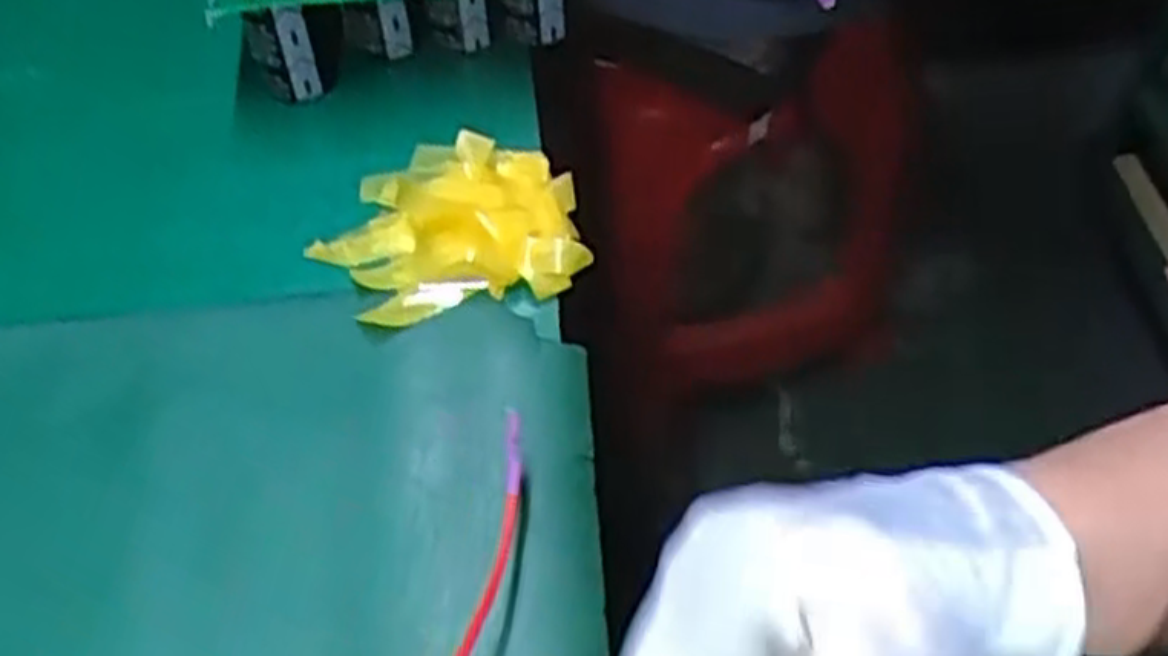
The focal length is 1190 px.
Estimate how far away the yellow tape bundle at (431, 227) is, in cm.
47.8
